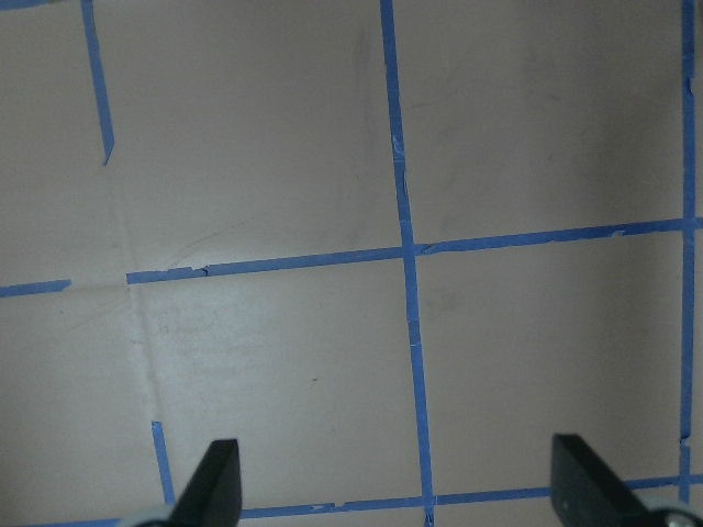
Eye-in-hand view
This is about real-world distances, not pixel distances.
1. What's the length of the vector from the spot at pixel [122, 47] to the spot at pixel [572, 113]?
37.5 cm
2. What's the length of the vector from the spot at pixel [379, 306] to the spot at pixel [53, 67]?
34.2 cm
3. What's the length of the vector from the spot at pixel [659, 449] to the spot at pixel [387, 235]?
32.1 cm
